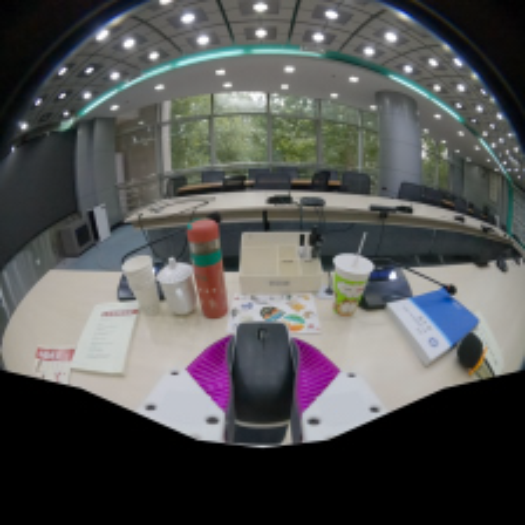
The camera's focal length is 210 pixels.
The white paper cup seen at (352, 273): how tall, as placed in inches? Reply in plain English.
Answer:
It's 5 inches tall.
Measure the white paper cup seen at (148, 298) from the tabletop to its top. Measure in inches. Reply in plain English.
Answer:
It's 4 inches tall.
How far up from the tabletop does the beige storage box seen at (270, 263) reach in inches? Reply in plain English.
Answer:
It's 4 inches tall.
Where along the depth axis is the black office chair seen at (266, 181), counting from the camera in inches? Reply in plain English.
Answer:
Roughly 100 inches.
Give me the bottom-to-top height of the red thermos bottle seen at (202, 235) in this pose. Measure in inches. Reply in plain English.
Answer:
I'd say 9 inches.
